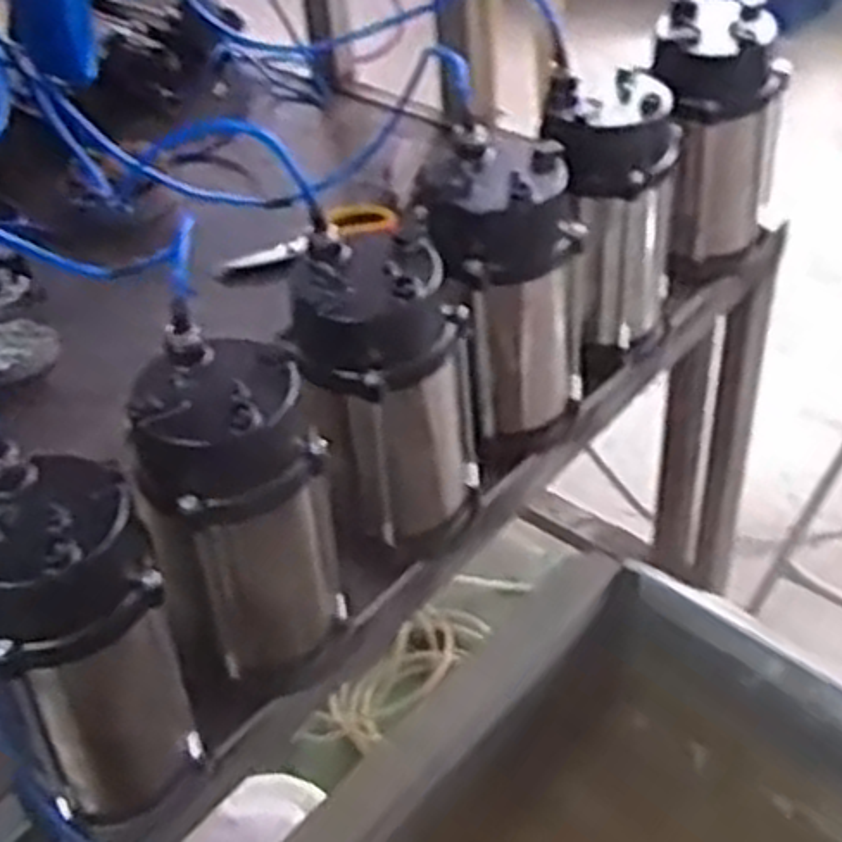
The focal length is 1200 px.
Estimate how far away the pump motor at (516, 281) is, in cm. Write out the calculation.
Edge pixels: (473, 126), (560, 418)
True size ≈ 26.4 cm
Size in the image = √((560 − 473)² + (418 − 126)²) = 305 px
Distance = focal length × true size ÷ size in the image = 1200 × 26.4 ÷ 305 = 103.9 cm
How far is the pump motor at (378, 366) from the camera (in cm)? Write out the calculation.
Edge pixels: (378, 231), (390, 548)
True size ≈ 25.2 cm
Size in the image = √((390 − 378)² + (548 − 231)²) = 317 px
Distance = focal length × true size ÷ size in the image = 1200 × 25.2 ÷ 317 = 95.4 cm
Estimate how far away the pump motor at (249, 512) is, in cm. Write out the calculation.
Edge pixels: (181, 298), (282, 669)
True size ≈ 27.9 cm
Size in the image = √((282 − 181)² + (669 − 298)²) = 385 px
Distance = focal length × true size ÷ size in the image = 1200 × 27.9 ÷ 385 = 87.0 cm
